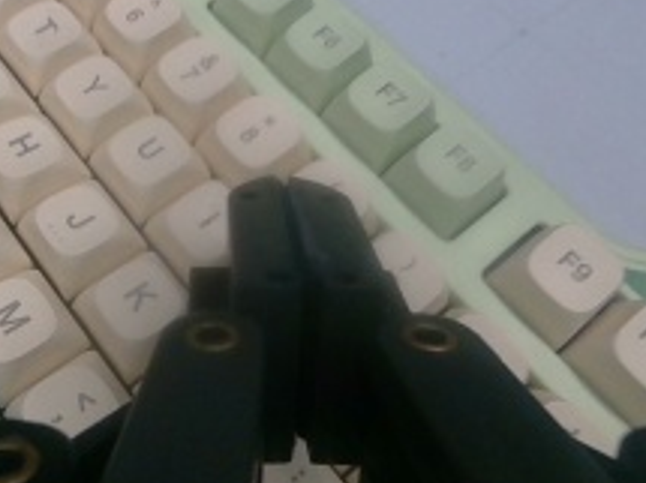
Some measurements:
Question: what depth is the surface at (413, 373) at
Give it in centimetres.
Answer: about 6.8 centimetres

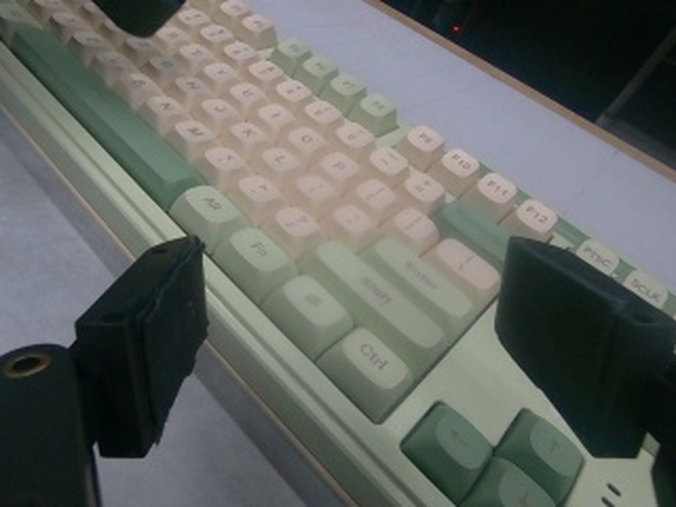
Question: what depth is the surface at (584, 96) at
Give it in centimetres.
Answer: about 144.3 centimetres

